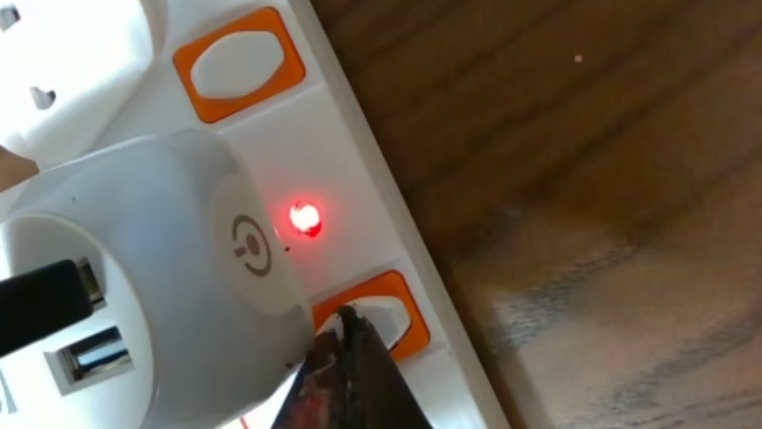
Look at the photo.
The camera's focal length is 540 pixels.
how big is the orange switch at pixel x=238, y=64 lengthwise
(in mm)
roughly 23 mm
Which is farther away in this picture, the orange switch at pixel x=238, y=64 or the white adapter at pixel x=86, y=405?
the orange switch
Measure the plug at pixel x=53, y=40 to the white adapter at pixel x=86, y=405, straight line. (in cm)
roughly 7.0 cm
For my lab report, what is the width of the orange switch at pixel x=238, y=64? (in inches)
roughly 0.6 in
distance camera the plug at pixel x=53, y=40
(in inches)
roughly 4.2 in
